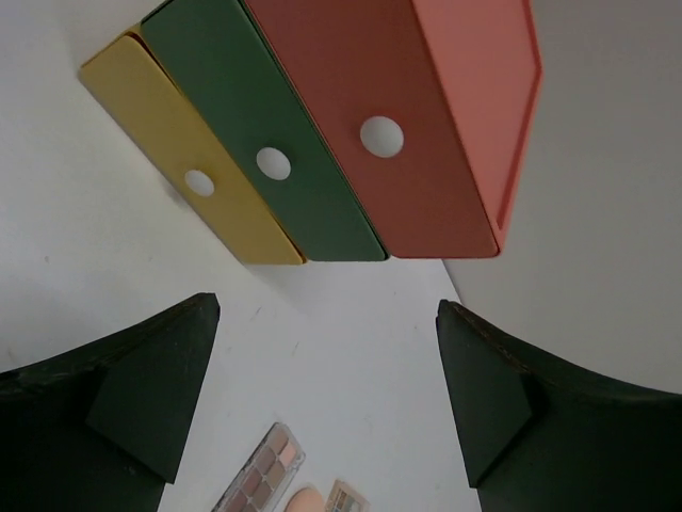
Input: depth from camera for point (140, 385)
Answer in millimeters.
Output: About 94mm.
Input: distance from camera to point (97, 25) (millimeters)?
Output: About 272mm.
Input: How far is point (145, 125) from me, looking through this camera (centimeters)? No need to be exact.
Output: About 27cm.
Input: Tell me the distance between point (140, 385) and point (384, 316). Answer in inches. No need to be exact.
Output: About 19in.
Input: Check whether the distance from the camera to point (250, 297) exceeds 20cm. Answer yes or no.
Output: Yes.
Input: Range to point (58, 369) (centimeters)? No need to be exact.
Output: About 8cm.
